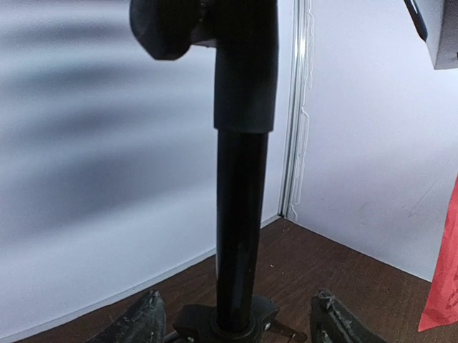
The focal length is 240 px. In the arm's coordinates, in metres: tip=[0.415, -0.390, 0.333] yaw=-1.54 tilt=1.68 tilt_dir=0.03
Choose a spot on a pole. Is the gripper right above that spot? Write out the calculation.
Pole: pixel (240, 236)
Where the gripper would land: (237, 303)
Error right in the picture ≈ 0.000 m
Error up in the picture ≈ 0.009 m
Picture right, in the arm's axes = (cos(yaw), sin(yaw)) = (cos(-1.54), sin(-1.54)) = (0.031, -1.000)
Picture up, in the arm's axes = (-sin(yaw), cos(yaw)) = (1.000, 0.031)
Move = error right * picture right + error up * picture up = 0.000 * (0.031, -1.000) + 0.009 * (1.000, 0.031) = (0.009, 0.000) m
Target = tip + move = (0.415, -0.390) + (0.009, 0.000) = (0.424, -0.390) m
Distance to move = sqrt(0.009^2 + 0.000^2) = 0.009 m
Lined up (within 0.02 m)? 0.009 < 0.02, so yes
